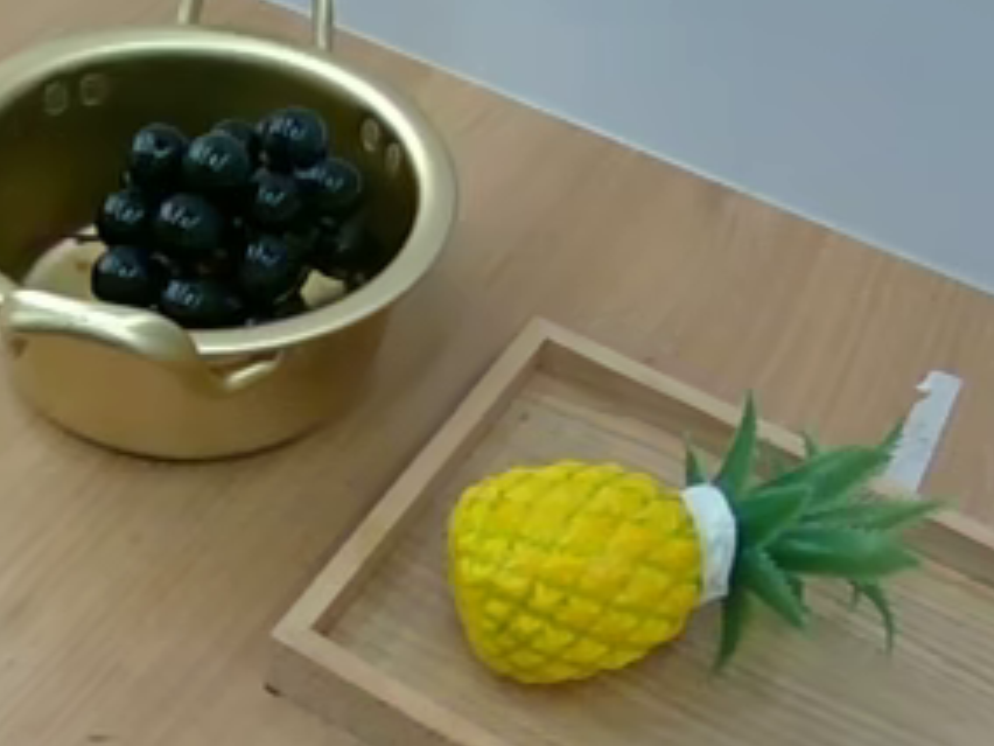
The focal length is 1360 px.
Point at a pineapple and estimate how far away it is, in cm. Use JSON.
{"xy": [589, 562], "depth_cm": 34.1}
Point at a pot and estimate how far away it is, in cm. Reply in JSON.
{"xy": [19, 155], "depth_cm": 46.2}
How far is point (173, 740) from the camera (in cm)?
37.0
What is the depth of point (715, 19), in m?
0.521
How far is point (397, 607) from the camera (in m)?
0.395
